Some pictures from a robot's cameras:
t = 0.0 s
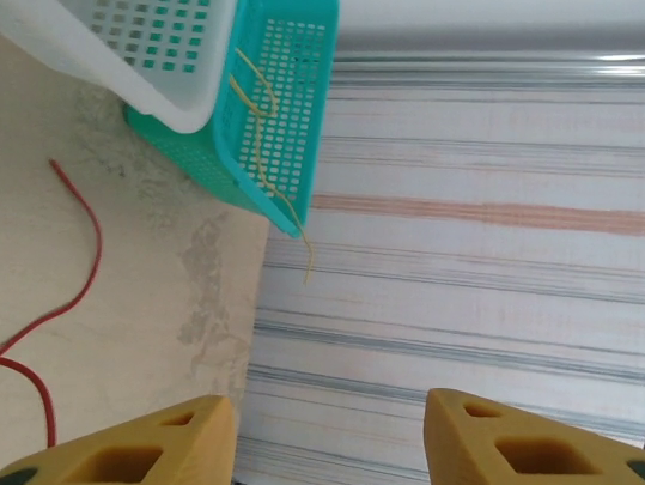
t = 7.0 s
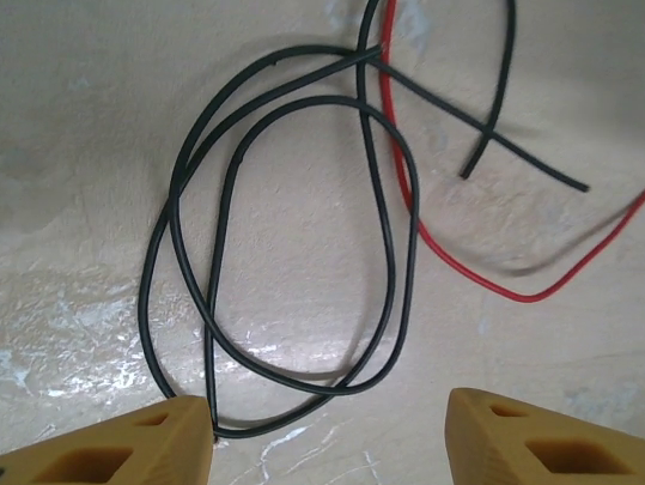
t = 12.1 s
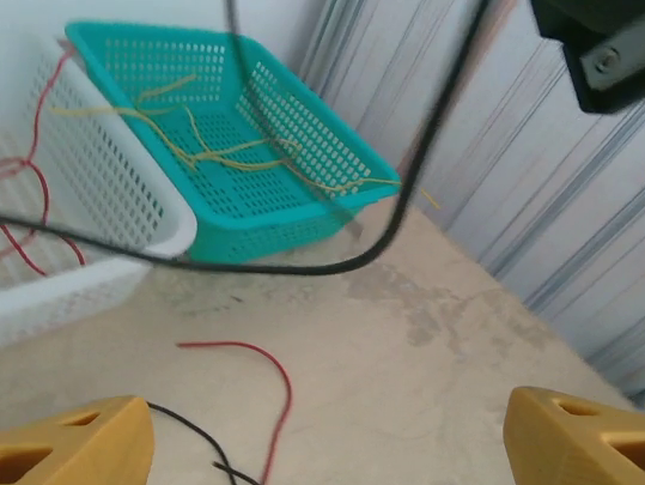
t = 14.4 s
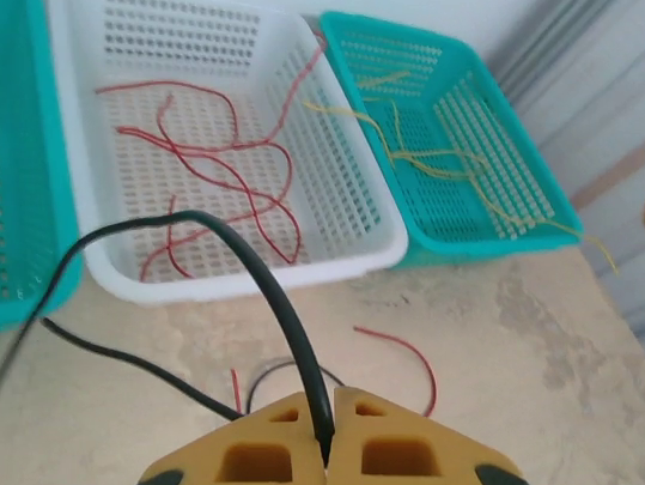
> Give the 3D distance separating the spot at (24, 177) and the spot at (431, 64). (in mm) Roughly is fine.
550
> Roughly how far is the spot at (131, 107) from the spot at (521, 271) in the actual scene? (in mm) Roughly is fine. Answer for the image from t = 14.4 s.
527
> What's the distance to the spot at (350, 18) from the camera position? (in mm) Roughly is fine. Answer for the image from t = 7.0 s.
162
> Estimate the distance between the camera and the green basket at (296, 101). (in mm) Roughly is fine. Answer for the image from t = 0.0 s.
600
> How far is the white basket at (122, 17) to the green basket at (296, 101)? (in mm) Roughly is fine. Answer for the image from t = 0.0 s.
300
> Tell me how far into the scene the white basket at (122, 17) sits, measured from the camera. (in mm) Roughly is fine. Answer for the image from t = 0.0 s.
321
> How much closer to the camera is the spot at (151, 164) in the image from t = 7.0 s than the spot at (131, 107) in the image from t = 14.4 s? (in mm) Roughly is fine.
350
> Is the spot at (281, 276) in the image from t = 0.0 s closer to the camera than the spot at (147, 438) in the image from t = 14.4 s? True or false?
false
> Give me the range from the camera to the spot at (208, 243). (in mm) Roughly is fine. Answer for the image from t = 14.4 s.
451
